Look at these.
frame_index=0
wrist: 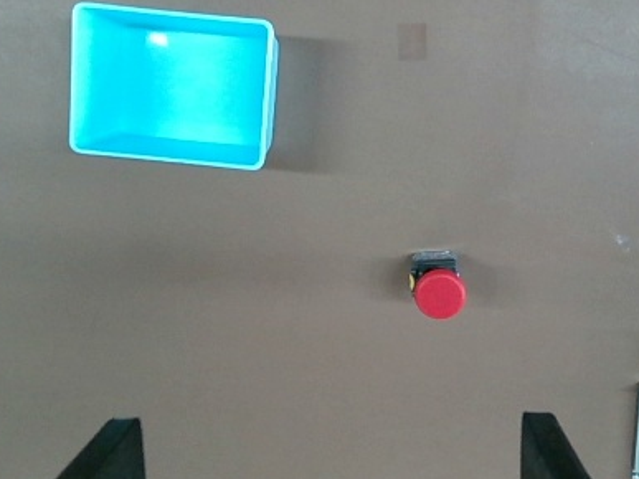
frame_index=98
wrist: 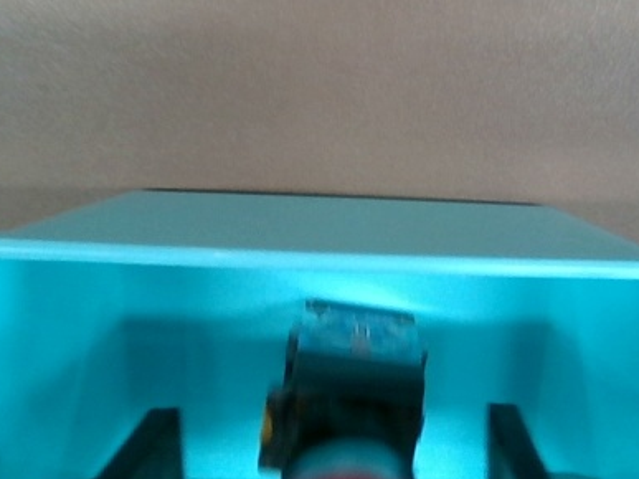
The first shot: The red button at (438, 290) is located 32.3 centimetres from the end effector's fingertips.
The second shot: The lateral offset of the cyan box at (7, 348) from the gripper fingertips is 6.5 centimetres to the left.
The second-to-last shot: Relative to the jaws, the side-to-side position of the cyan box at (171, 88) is 16.1 centimetres to the left.
